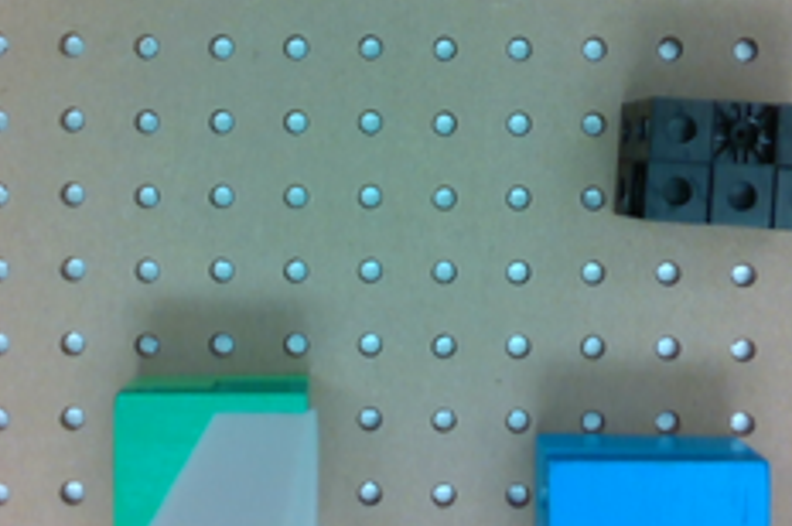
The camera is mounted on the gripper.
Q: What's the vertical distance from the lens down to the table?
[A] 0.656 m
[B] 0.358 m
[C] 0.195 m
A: B
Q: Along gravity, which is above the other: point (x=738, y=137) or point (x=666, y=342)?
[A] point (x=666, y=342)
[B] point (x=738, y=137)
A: B
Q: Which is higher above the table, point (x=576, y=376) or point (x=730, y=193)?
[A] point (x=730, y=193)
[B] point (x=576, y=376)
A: A
